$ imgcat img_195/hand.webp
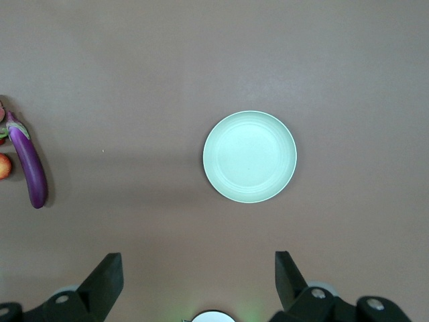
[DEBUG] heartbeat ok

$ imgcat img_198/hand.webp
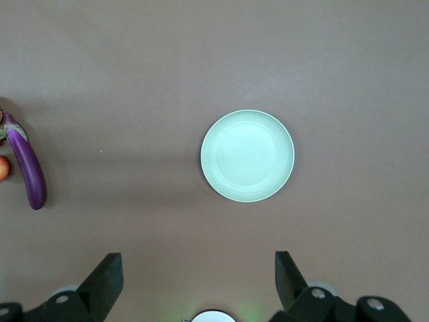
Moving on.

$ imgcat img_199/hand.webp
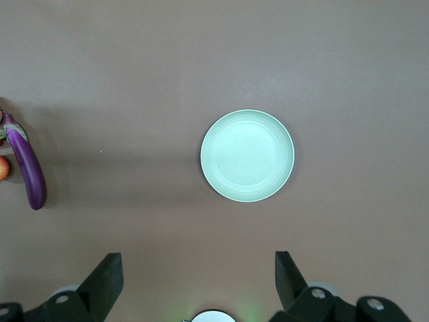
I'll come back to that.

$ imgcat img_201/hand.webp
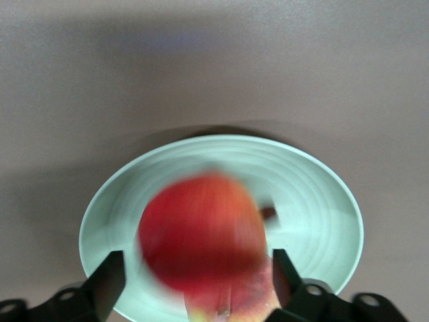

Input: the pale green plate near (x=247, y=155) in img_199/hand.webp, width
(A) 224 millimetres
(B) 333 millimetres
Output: (A) 224 millimetres
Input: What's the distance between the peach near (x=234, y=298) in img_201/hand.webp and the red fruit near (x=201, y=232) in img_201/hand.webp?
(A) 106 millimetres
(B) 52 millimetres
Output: (B) 52 millimetres
